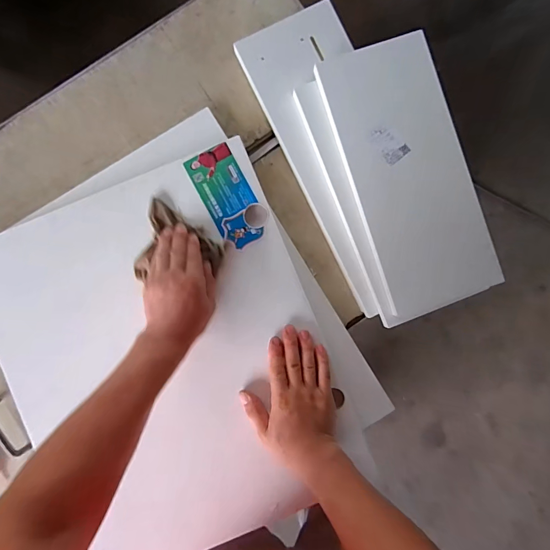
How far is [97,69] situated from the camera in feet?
1.939

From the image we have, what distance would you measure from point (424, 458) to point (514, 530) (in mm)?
434

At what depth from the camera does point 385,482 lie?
138.3 centimetres

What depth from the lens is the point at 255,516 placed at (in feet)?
1.797

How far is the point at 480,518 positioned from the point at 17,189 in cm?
179.1

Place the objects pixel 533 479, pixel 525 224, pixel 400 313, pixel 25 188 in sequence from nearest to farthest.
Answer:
pixel 400 313 → pixel 25 188 → pixel 525 224 → pixel 533 479

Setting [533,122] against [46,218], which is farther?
[533,122]

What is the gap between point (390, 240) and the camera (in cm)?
51.5

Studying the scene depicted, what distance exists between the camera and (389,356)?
1.367 meters

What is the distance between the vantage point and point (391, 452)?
1.419 m

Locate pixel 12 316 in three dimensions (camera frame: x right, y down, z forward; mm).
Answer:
(-397, 63, 557)

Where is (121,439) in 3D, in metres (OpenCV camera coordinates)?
(-0.157, 0.169, 0.378)

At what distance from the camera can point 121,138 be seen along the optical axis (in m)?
0.588

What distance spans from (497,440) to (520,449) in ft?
0.318

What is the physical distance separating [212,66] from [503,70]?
1.367m

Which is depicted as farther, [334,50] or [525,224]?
[525,224]

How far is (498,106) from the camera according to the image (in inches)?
58.35

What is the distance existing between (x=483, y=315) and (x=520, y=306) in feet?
0.447

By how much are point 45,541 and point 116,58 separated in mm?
637

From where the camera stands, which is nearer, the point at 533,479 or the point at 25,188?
the point at 25,188

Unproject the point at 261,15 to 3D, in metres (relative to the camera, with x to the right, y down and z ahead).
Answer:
(-0.021, -0.414, 0.588)

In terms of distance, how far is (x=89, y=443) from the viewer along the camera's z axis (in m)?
0.353

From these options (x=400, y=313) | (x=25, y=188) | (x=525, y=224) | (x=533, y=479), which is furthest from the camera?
(x=533, y=479)
